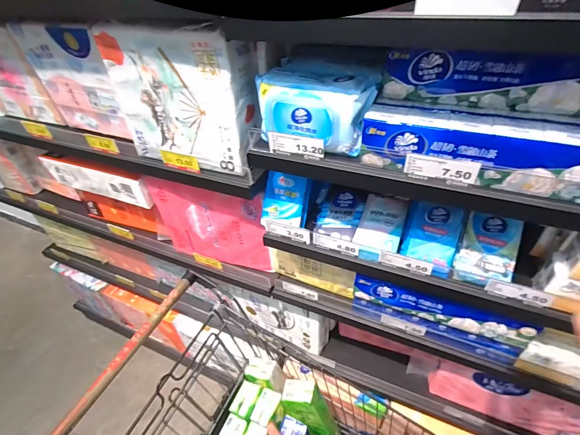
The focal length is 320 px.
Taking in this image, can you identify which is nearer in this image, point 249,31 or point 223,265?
point 249,31

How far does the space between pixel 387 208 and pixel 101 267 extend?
126.3 centimetres

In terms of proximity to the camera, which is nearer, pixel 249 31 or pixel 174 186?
pixel 249 31

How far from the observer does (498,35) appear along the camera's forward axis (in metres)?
0.33

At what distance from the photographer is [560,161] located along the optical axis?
1.222 ft

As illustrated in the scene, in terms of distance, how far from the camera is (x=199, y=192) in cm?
73.6

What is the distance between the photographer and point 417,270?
56.7cm

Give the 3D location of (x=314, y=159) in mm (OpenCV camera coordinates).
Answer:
(39, -93, 516)

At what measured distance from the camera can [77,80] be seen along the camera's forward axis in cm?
69.1

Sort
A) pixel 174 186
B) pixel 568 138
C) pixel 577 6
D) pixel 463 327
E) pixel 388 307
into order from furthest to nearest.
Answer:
1. pixel 174 186
2. pixel 388 307
3. pixel 463 327
4. pixel 568 138
5. pixel 577 6

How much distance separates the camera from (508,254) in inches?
20.81

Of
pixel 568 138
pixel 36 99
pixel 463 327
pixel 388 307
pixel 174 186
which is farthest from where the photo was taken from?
pixel 36 99

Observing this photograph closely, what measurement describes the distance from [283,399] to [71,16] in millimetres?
878

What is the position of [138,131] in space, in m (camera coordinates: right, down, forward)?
(-0.310, -0.176, 0.654)

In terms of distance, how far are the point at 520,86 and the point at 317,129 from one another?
0.27 meters

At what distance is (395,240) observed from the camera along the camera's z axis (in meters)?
0.60

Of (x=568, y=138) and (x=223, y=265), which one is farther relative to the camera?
(x=223, y=265)

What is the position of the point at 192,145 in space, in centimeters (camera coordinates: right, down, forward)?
(-18.9, -14.0, 62.1)

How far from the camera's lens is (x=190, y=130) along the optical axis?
60.1cm

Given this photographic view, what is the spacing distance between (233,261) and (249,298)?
0.638ft

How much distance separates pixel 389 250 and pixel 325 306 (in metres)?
0.25

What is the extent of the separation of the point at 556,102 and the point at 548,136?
0.217 feet

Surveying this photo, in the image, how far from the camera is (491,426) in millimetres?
826
